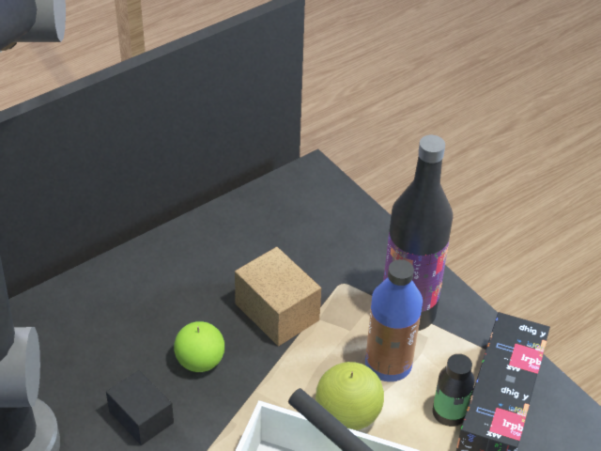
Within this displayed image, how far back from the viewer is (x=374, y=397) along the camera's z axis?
1370 millimetres

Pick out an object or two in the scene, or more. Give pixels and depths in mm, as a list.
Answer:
- bottle (393, 323): 1381 mm

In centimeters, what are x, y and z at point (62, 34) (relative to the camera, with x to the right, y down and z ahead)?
(-27.3, -21.9, 131.7)

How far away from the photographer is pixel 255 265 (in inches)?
59.34

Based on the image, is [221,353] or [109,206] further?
[109,206]

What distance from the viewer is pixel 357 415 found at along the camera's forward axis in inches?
53.67

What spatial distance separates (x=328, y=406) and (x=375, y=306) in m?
0.132

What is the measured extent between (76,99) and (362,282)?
0.457 metres

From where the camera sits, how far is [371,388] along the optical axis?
53.97 inches

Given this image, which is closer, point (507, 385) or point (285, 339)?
point (507, 385)

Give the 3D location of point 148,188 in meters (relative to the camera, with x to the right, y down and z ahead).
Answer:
(-0.222, -0.054, 1.677)

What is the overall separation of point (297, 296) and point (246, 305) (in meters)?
0.085

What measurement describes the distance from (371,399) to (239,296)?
255 mm

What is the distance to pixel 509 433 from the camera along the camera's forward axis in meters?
1.337

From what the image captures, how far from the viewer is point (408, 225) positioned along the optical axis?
1.390m

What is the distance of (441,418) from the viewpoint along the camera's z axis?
4.643 ft

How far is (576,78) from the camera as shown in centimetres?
320.4

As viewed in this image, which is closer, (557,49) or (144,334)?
(144,334)
